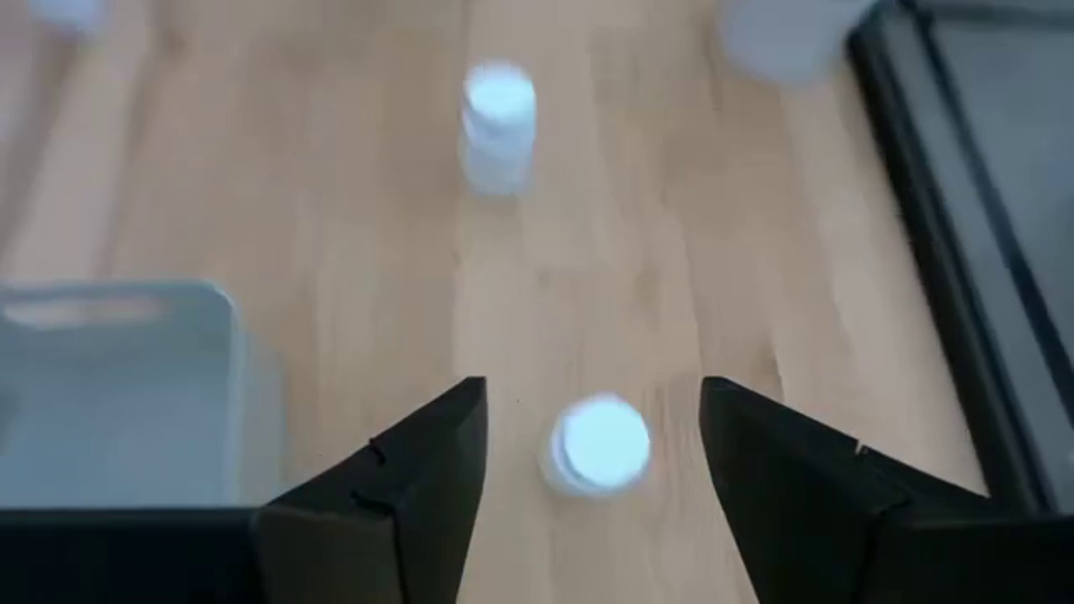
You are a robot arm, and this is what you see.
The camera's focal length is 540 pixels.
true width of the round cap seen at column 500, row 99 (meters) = 0.035
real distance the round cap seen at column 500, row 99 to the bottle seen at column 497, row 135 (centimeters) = 1.7
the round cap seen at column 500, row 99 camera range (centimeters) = 27.5
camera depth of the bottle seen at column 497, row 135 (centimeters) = 28.1
